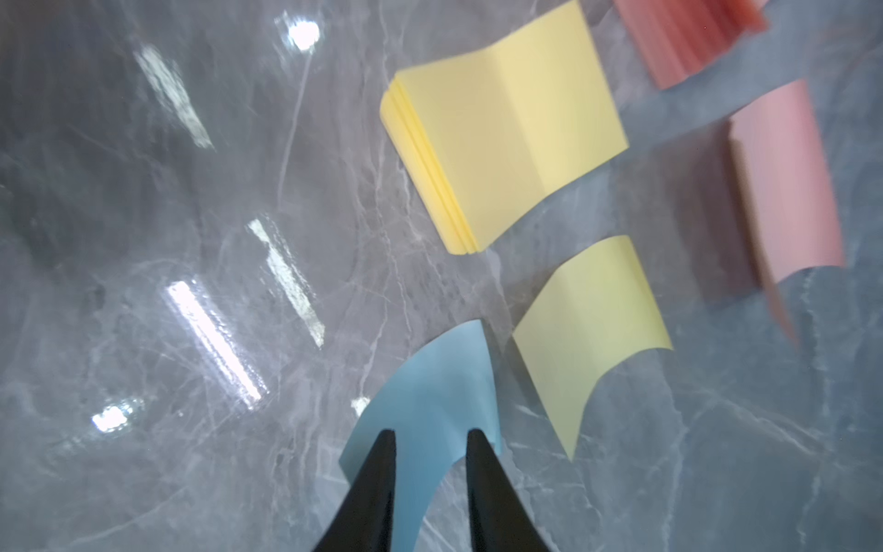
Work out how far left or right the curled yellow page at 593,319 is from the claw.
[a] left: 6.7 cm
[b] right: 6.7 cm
b

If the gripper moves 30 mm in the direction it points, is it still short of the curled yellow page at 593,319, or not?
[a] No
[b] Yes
b

